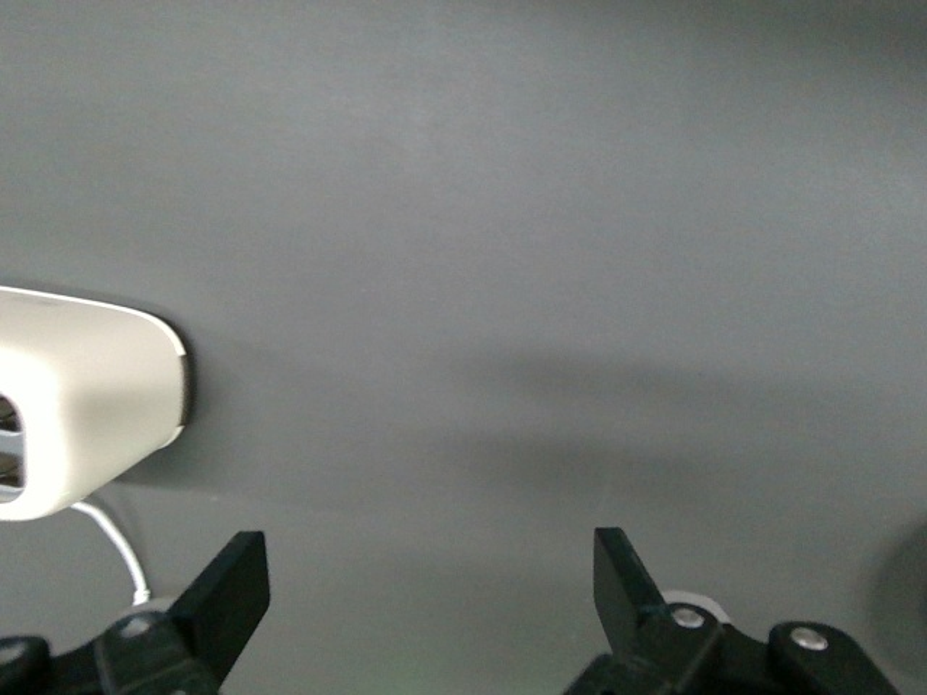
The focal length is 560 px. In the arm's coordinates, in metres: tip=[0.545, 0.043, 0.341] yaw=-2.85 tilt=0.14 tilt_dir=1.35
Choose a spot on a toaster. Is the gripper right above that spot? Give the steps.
Toaster: pixel (73, 420)
Going straight down, the gripper lands at: (482, 342)
Error right in the picture ≈ -0.274 m
Error up in the picture ≈ -0.023 m
Picture right, in the arm's axes = (cos(yaw), sin(yaw)) = (cos(-2.85), sin(-2.85)) = (-0.958, -0.287)
Picture up, in the arm's axes = (-sin(yaw), cos(yaw)) = (0.287, -0.958)
Move = error right × picture right + error up × picture up = -0.274 × (-0.958, -0.287) + (-0.023) × (0.287, -0.958) = (0.256, 0.101) m
Goal = tip + move = (0.545, 0.043) + (0.256, 0.101) = (0.801, 0.144) m
Length of the move = √(0.256² + 0.101²) = 0.275 m
Lined up (within 0.02 m)? 0.275 ≥ 0.02, so no
